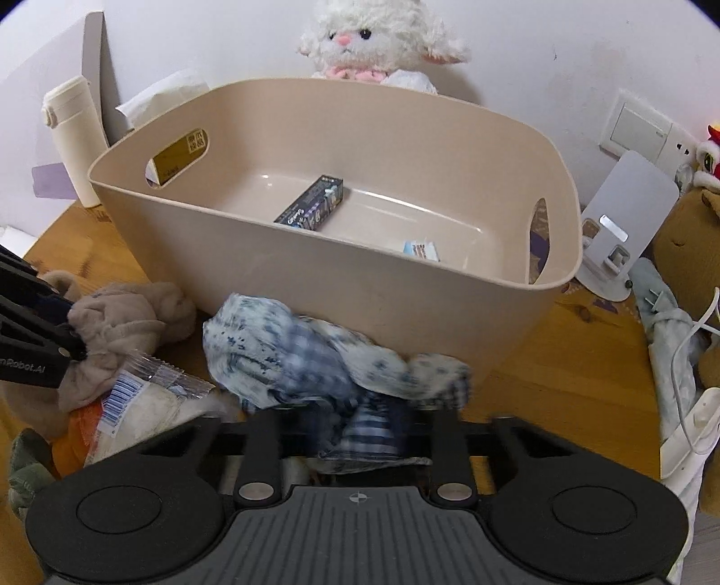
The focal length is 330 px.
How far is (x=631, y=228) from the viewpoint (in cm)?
20.6

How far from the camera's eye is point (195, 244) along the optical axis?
0.140 m

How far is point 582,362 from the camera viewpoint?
21.0 cm

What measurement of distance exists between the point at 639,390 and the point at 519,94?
1.064 ft

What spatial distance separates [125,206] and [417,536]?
0.193 m

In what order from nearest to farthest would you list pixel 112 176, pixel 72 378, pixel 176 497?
1. pixel 176 497
2. pixel 72 378
3. pixel 112 176

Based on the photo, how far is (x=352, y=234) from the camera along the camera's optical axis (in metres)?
0.274

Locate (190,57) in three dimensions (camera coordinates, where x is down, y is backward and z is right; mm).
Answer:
(-337, -308, -220)

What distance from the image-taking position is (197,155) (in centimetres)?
25.5

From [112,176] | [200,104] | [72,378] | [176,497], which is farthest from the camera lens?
[200,104]

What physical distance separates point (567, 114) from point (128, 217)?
43.0 cm

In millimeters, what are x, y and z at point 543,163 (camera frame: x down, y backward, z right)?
(-102, -189, 129)

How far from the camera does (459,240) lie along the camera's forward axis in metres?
0.275

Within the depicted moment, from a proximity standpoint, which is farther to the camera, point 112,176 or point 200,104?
point 200,104

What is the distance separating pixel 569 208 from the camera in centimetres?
14.1

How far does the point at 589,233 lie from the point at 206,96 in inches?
14.09

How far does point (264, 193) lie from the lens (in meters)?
0.308

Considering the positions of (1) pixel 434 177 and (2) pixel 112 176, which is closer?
(2) pixel 112 176

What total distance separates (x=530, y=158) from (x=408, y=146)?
9.8 cm

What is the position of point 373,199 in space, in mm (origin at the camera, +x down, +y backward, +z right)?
(-104, -300, 16)

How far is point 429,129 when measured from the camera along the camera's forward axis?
229 millimetres

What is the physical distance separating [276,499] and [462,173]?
264 millimetres

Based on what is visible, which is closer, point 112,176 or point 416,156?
point 112,176
